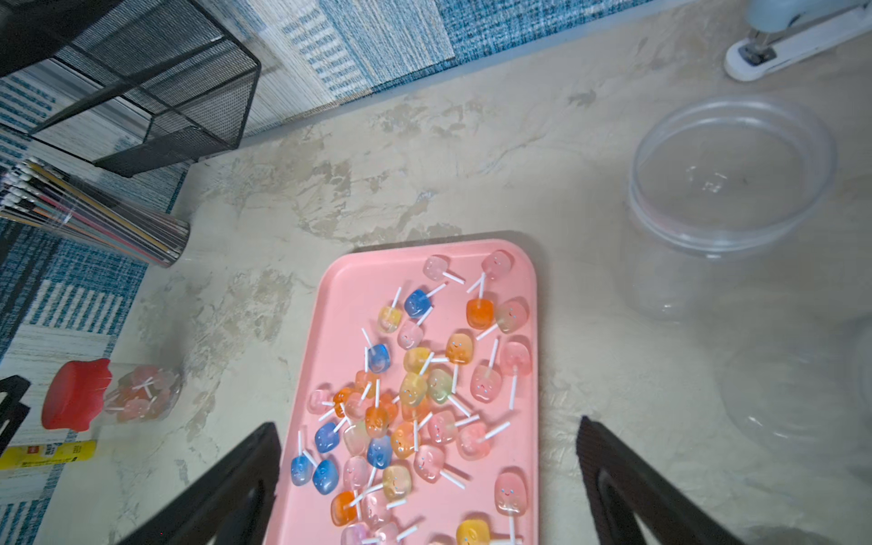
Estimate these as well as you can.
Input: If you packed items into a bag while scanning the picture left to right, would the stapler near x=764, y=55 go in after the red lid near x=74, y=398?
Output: Yes.
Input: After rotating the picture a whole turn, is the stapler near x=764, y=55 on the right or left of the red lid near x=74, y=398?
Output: Right.
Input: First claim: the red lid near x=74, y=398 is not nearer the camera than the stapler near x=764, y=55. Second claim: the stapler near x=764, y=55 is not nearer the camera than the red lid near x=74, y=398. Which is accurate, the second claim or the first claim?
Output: The first claim.
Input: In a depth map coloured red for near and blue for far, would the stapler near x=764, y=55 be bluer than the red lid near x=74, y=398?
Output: No.
